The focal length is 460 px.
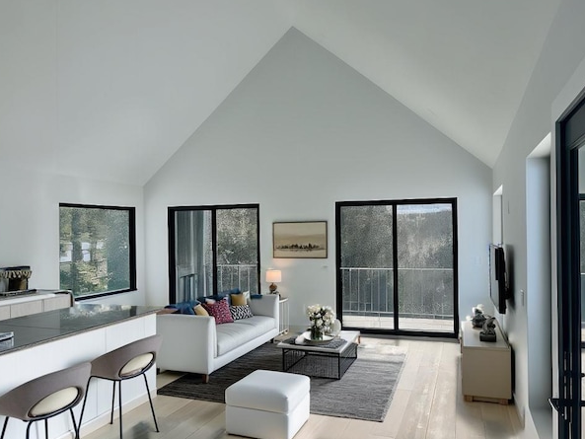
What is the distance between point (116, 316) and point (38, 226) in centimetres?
338

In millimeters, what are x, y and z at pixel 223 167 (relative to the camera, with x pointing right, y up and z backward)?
(-1200, 908, -7961)

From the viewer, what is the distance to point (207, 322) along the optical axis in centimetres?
494

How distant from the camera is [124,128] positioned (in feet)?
22.1

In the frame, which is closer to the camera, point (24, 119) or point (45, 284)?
point (24, 119)

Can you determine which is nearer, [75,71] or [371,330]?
[75,71]

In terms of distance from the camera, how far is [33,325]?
3448mm

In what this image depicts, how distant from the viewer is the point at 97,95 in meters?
5.75

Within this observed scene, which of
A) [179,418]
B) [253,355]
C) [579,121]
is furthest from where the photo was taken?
[253,355]

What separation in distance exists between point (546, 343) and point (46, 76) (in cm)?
537

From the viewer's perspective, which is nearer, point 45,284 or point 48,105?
point 48,105

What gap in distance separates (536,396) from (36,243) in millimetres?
6254

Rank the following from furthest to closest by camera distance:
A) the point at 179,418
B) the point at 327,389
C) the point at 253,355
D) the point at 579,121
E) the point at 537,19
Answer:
1. the point at 253,355
2. the point at 327,389
3. the point at 179,418
4. the point at 537,19
5. the point at 579,121

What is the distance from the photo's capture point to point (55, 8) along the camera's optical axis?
14.3 ft

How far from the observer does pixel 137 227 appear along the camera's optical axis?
27.5 ft

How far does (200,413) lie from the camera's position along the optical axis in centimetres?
409

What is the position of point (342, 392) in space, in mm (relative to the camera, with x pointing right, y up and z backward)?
(508, -1743, -4580)

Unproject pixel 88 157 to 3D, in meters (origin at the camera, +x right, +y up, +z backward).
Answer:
(-3.04, 0.92, -6.83)

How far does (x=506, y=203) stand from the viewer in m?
4.42

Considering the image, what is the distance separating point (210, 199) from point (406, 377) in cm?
460

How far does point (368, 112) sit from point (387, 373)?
12.7 ft

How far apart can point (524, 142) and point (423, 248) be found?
12.6 feet

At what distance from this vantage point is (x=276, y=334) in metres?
6.83
